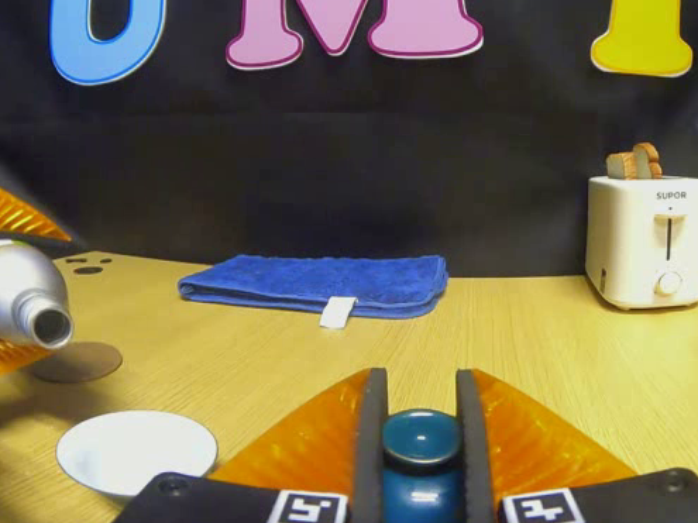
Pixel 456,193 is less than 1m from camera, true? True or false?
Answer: true
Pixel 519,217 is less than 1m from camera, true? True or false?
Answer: true
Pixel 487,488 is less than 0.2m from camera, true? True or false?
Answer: true
